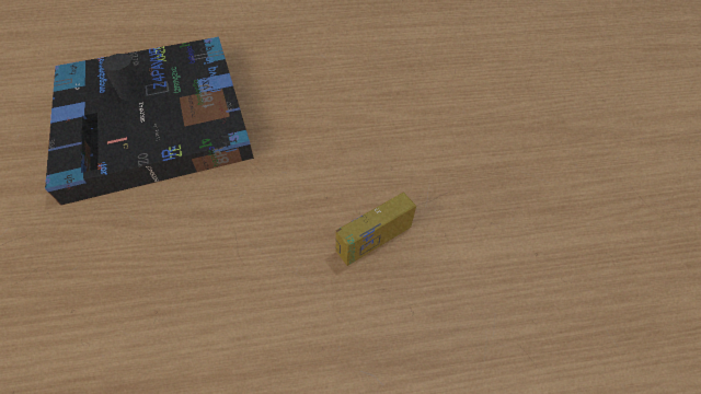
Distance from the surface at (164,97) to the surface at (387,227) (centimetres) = 20.1
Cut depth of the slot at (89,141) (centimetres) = 1.3
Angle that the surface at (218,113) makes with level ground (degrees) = 0
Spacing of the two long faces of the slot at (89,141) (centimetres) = 1.1
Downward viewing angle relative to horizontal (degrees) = 54
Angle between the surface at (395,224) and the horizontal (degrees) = 89
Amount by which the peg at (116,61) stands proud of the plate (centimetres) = 2.8
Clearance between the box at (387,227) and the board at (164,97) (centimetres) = 10.0
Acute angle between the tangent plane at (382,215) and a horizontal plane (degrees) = 0
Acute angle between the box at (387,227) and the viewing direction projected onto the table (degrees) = 54
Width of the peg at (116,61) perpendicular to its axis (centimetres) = 2.0
